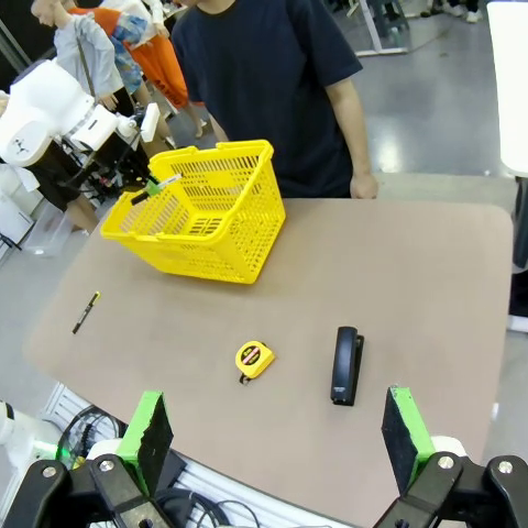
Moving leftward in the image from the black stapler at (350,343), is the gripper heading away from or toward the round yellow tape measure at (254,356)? toward
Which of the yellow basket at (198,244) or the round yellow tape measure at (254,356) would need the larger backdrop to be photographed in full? the yellow basket
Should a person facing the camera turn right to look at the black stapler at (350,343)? no
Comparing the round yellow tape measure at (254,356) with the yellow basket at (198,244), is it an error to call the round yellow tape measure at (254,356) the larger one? yes
